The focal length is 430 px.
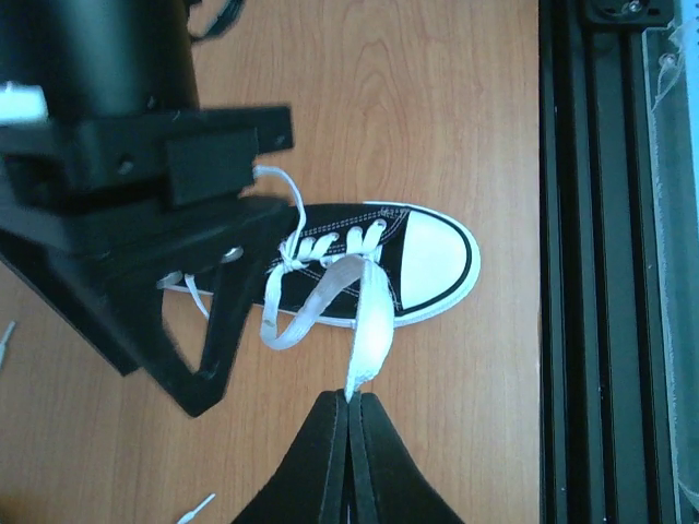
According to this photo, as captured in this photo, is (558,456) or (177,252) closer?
(177,252)

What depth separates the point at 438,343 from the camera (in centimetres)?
32.1

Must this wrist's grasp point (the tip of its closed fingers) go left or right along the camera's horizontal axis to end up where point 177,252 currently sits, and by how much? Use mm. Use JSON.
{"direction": "left", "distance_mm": 44}

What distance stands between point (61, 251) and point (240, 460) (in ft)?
0.864

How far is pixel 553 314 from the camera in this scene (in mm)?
326

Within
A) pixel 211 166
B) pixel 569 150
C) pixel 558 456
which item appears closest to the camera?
pixel 211 166

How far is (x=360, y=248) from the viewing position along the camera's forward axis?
289 millimetres

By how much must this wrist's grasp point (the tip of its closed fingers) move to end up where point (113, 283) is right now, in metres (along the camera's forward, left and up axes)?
(0.004, 0.055, 0.030)

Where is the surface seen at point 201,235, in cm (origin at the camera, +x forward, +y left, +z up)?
(11.5, 3.9, 0.8)

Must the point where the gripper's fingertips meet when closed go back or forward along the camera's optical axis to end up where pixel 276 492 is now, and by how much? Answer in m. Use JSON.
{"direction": "back", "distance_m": 0.040}

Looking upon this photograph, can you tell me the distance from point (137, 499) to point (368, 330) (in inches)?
12.21

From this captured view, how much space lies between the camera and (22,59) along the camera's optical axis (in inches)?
3.82

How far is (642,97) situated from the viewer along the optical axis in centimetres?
34.2

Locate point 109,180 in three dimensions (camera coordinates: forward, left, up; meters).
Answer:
(0.087, 0.048, 0.017)

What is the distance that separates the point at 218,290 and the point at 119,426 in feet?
0.806

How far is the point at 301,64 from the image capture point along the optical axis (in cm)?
36.1

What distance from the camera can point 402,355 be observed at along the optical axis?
1.052 feet

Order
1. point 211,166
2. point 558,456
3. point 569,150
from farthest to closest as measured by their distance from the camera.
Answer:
1. point 569,150
2. point 558,456
3. point 211,166

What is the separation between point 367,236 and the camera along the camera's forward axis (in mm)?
292

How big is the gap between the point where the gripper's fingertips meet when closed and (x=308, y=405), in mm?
235

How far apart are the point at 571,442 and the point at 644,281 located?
0.439ft

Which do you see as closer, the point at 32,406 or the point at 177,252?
the point at 177,252

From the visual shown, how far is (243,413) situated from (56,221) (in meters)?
0.258

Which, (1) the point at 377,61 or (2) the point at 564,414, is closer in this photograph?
(2) the point at 564,414

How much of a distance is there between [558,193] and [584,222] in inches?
1.17

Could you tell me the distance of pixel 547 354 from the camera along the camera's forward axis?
32.0 centimetres

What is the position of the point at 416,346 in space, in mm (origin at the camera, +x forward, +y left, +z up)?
(321, -54, -62)
